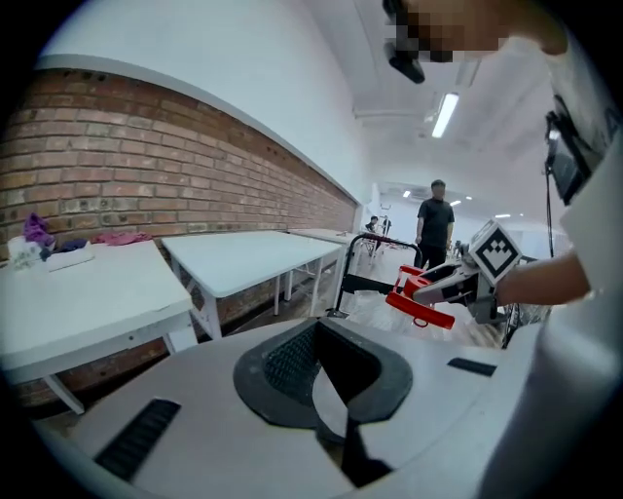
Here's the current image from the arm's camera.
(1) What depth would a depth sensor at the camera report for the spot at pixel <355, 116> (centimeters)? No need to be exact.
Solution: 193
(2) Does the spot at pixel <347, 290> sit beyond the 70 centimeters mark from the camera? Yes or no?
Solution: yes
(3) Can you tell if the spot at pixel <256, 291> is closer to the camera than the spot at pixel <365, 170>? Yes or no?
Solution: yes
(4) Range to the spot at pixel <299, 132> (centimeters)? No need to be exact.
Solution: 96
